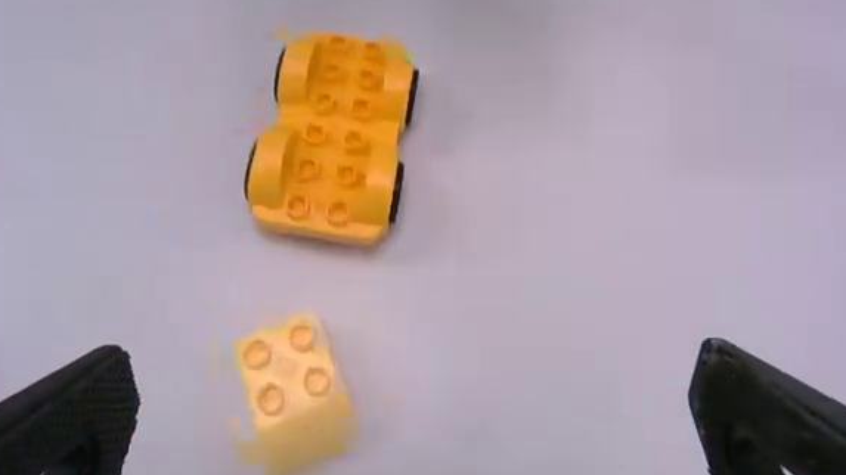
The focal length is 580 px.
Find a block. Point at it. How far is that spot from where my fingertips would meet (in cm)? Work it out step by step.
Where the fingertips would meet: pixel (412, 376), depth ≈ 9.5 cm
Block: pixel (296, 396), depth ≈ 19.6 cm
Forward = object depth - fingertip depth = 19.6 - 9.5 = 10.1 cm
Right of the fingertips ≈ -3.9 cm
Down from the fingertips ≈ 4.4 cm
Distance = √(forward² + right² + down²) = √(10.1² + (-3.9)² + 4.4²) = 11.7 cm
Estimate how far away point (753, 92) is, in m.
0.30
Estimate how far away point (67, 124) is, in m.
0.25
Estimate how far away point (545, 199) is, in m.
0.26
